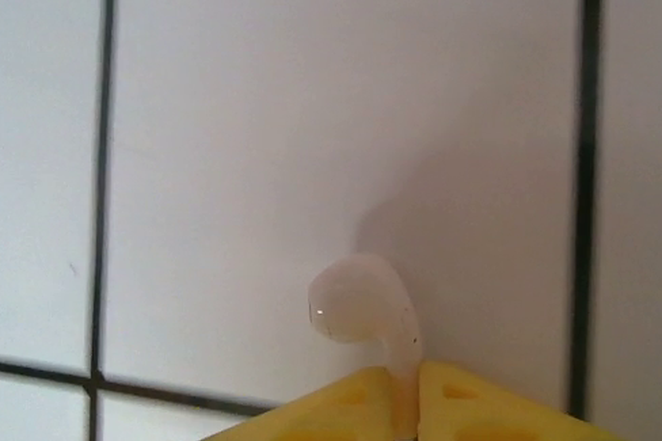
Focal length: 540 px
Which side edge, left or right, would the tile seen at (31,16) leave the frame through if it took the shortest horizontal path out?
Left.

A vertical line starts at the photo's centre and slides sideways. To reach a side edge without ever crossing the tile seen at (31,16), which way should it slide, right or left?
Right.

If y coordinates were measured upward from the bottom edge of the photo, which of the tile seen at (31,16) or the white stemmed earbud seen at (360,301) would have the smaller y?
The white stemmed earbud.

